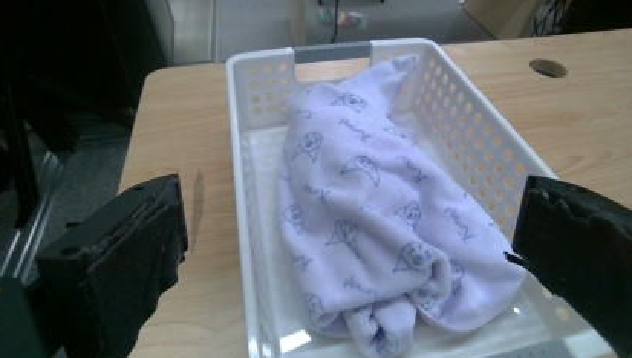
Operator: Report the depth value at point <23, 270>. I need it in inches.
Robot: 36.1 in
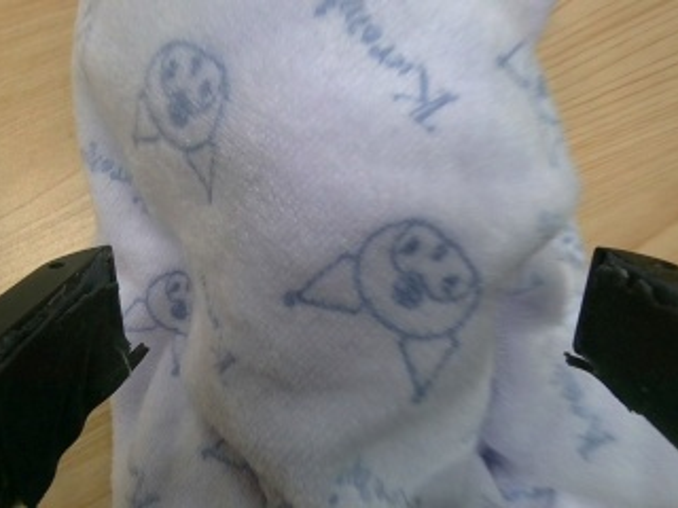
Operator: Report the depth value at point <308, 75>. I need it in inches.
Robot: 2.4 in
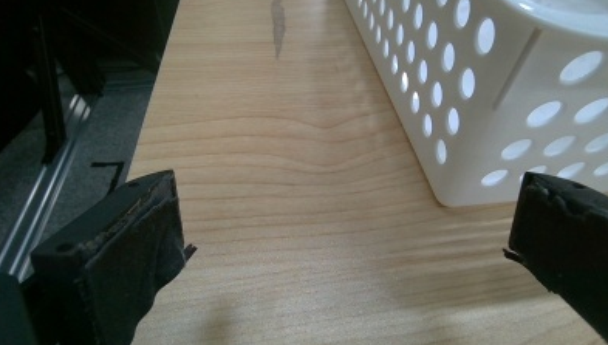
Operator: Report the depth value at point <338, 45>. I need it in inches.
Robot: 8.6 in
